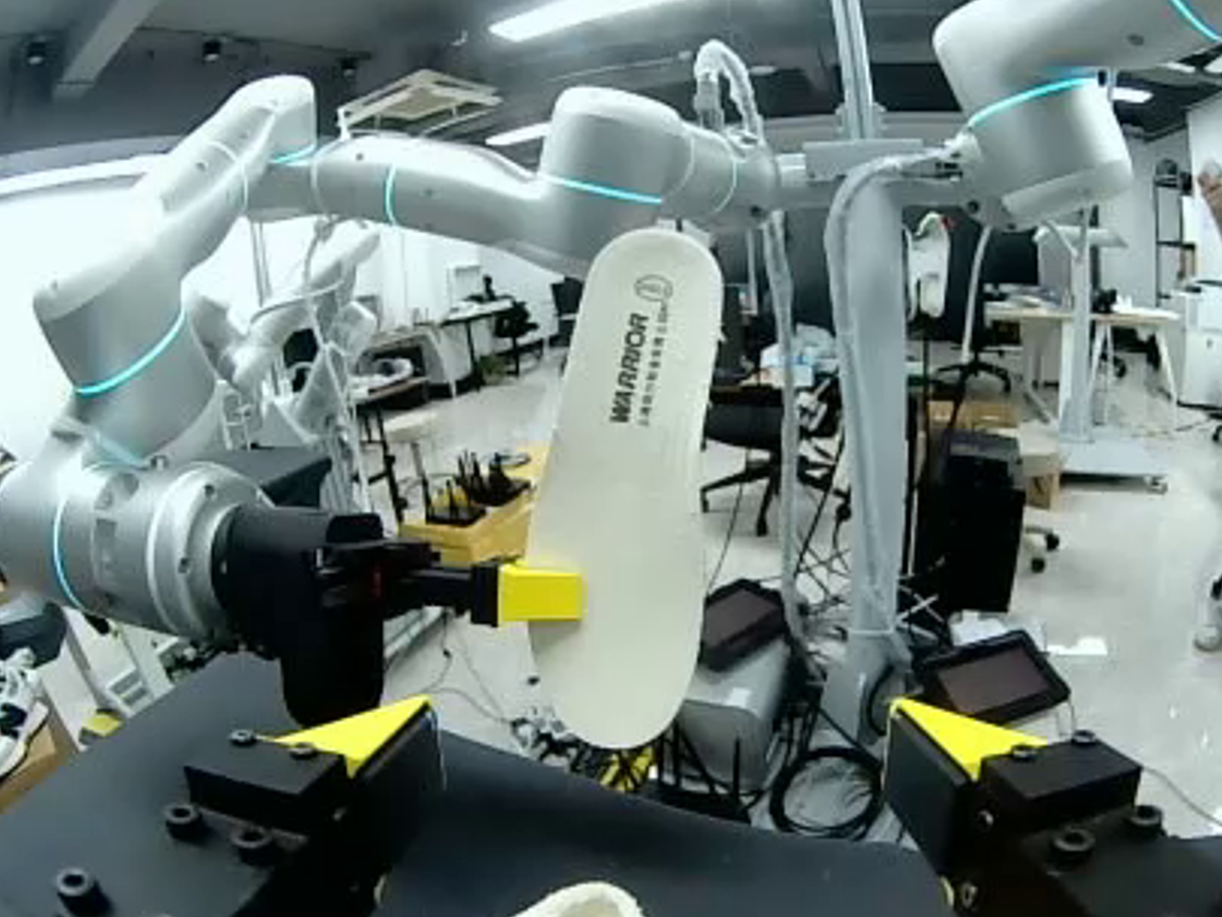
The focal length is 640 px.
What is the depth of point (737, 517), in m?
2.740
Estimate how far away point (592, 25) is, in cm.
393.7
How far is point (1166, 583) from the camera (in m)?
1.749
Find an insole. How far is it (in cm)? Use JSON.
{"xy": [617, 508], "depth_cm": 28.8}
